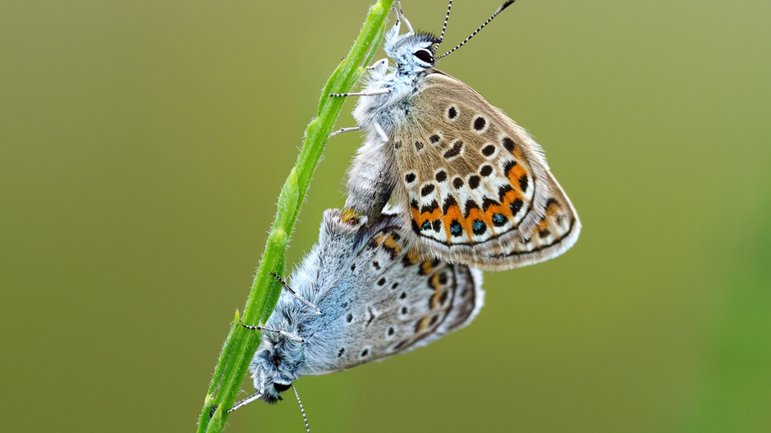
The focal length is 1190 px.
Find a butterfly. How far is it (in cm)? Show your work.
Location: (452, 161)
Opposite edges: (377, 62), (533, 263)
Apparent span = √((533 − 377)² + (263 − 62)²) = 254 px
Real span ≈ 1.6 cm
Depth = focal length × real span / apparent span = 1190 × 1.6 / 254 = 7.5 cm
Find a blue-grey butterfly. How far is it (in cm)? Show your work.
Location: (359, 306)
Opposite edges: (250, 365), (465, 266)
Apparent span = √((465 − 250)² + (365 − 266)²) = 237 px
Real span ≈ 1.4 cm
Depth = focal length × real span / apparent span = 1190 × 1.4 / 237 = 7.0 cm
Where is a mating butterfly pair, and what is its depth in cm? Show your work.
Location: (428, 221)
Opposite edges: (300, 406), (512, 0)
Apparent span = √((512 − 300)² + (406 − 0)²) = 458 px
Real span ≈ 2.8 cm
Depth = focal length × real span / apparent span = 1190 × 2.8 / 458 = 7.3 cm
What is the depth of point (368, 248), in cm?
6.8
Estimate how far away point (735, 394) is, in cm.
5.3
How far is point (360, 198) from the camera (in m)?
0.071
